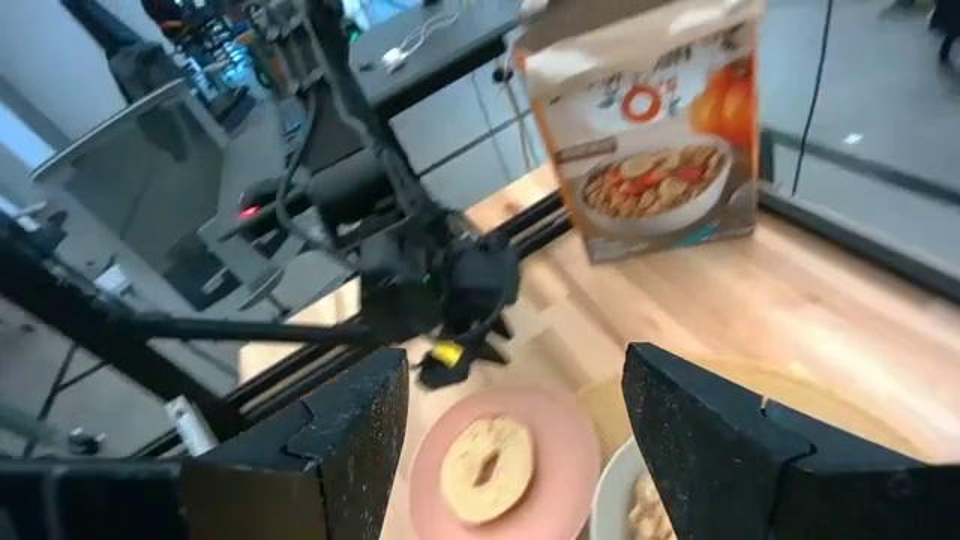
- Work out how far the gripper fingertips are from the box seen at (638, 66). Tell me briefly.
- The fingertips are 16.0 in from the box seen at (638, 66).
